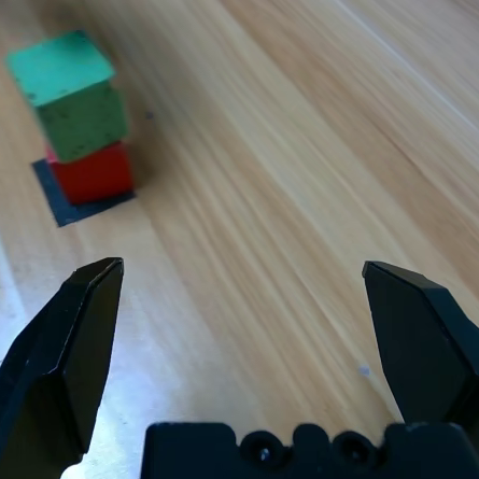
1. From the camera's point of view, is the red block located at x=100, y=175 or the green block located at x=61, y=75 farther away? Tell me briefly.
The red block, by depth.
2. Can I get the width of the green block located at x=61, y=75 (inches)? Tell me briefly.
About 1.5 in.
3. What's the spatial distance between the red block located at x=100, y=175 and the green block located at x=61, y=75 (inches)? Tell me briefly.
2.3 in
